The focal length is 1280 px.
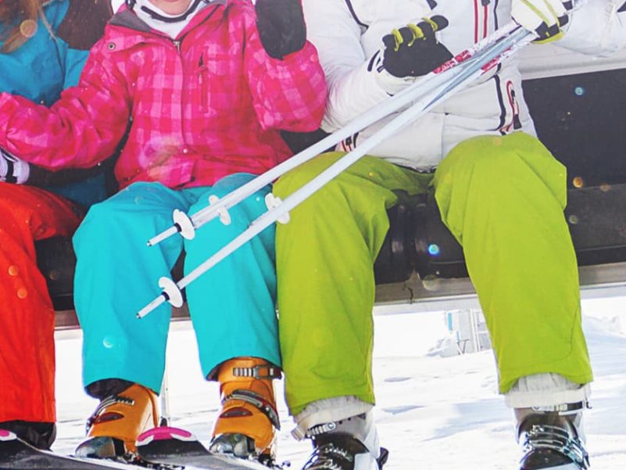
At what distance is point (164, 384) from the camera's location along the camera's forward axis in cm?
241

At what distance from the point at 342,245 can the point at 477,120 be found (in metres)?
0.40

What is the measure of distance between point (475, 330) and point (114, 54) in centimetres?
694

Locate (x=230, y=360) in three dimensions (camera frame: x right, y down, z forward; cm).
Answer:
(-13, 20, 219)

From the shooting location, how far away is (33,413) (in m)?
2.26

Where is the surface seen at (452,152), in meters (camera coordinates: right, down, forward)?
(0.25, -0.15, 2.25)

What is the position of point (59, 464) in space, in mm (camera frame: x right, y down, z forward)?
(-386, 355, 2122)

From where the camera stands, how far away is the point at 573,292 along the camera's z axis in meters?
2.07

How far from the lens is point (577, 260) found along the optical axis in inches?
85.2

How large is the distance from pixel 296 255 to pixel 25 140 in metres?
0.66

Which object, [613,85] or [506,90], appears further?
[613,85]

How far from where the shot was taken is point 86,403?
31.3ft

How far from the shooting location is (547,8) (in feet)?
6.87

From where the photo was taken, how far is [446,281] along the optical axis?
250cm

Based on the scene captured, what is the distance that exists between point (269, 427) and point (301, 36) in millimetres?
707

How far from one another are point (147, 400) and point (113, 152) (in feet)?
1.88

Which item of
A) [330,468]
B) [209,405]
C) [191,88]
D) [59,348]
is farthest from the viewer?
[59,348]

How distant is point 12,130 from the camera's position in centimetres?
251

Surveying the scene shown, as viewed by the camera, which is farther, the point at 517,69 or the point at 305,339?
the point at 517,69

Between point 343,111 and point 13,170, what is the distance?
0.65m

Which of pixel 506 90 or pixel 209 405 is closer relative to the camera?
pixel 506 90

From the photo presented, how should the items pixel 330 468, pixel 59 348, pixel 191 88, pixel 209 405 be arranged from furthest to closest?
1. pixel 59 348
2. pixel 209 405
3. pixel 191 88
4. pixel 330 468

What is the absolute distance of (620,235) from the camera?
2.17 m
